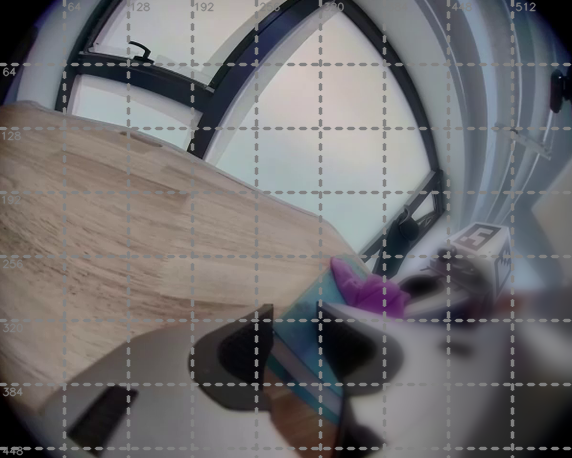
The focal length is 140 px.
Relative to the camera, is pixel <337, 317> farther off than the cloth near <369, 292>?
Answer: no
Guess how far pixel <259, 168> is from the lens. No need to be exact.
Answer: ~73 cm
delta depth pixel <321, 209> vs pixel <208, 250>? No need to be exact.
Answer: ~84 cm
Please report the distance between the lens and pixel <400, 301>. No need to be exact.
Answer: ~10 cm
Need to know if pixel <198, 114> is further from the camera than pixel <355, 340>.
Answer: yes
